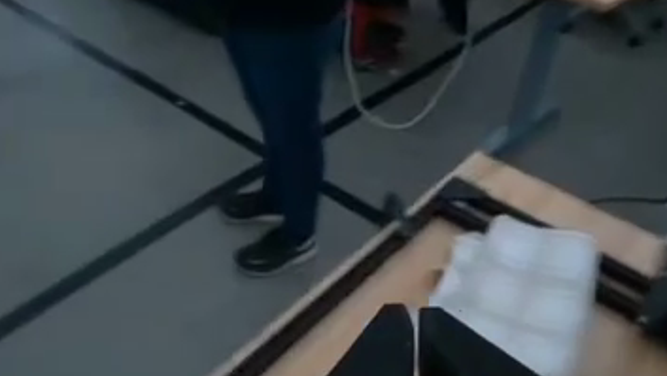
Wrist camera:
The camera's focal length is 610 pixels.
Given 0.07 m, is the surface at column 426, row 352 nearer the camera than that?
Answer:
No
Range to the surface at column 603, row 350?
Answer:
0.74 m
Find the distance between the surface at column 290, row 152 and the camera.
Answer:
1.70 m
